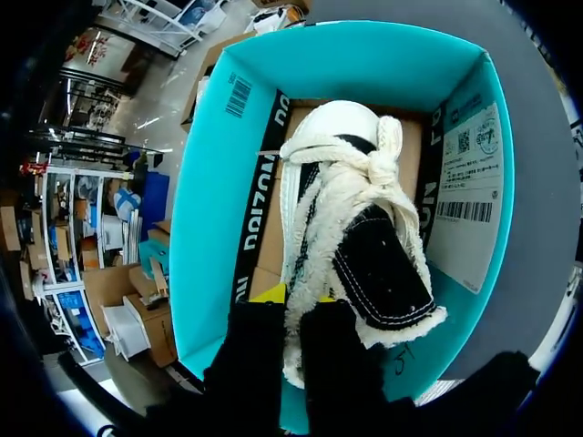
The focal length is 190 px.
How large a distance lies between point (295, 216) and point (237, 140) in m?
0.11

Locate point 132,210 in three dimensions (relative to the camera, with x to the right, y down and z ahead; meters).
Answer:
(-1.463, -0.025, 1.299)

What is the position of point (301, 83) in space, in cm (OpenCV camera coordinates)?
(0.8, -14.4, 17.7)

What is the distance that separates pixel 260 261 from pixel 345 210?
0.664ft

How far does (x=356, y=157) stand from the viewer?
3.52 inches

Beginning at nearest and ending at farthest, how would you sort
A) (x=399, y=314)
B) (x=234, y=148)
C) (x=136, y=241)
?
(x=399, y=314) < (x=234, y=148) < (x=136, y=241)

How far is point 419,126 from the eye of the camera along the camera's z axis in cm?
17.6

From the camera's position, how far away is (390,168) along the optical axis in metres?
0.08

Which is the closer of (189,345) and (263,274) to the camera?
(189,345)

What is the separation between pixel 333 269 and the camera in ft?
0.28

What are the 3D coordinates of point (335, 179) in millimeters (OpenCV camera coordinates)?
(20, -16, 91)

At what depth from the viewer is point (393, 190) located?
8.4 cm

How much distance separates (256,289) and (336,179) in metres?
0.23

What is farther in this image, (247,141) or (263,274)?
(263,274)

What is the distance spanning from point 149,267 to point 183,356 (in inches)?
49.61

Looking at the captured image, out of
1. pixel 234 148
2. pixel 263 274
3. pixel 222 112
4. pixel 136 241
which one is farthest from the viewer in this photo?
pixel 136 241

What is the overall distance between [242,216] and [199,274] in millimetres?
77

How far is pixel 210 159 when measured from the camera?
15.1 cm

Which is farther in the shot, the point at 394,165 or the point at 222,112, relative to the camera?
the point at 222,112

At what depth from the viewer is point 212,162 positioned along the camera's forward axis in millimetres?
154

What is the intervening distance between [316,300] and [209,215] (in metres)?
0.13

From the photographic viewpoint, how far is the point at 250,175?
0.646ft

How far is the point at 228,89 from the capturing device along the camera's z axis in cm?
14.1
